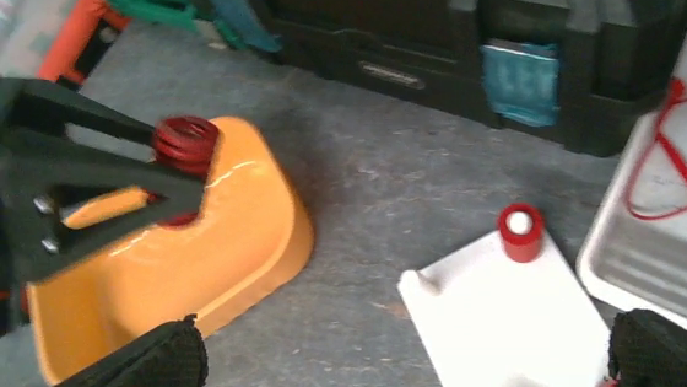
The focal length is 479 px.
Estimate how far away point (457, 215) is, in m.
0.397
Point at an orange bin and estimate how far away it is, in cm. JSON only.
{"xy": [263, 238], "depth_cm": 43.6}
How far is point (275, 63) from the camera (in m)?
0.515
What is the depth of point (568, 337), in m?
0.326
